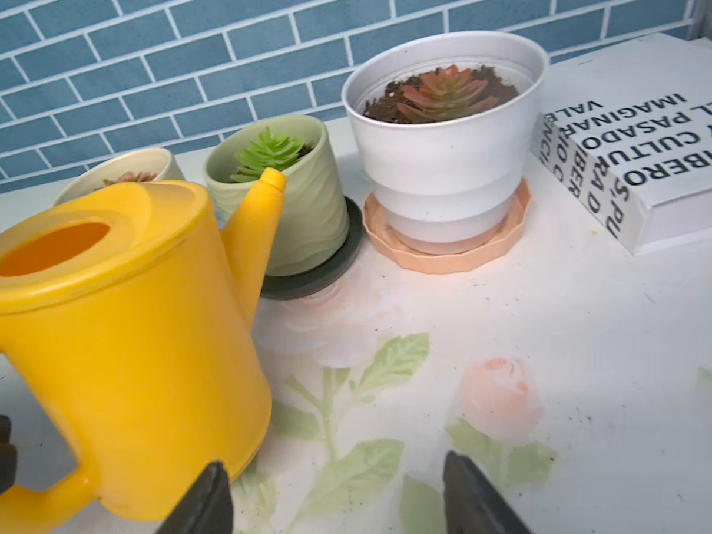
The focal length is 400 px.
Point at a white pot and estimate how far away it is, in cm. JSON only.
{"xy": [445, 169], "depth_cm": 24.5}
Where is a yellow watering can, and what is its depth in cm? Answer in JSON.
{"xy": [111, 294], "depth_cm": 13.2}
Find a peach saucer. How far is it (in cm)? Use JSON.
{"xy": [413, 260], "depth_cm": 30.9}
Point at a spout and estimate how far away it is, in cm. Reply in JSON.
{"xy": [248, 233], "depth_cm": 19.9}
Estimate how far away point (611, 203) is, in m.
0.292
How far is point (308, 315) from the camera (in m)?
0.315
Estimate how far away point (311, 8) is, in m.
0.513
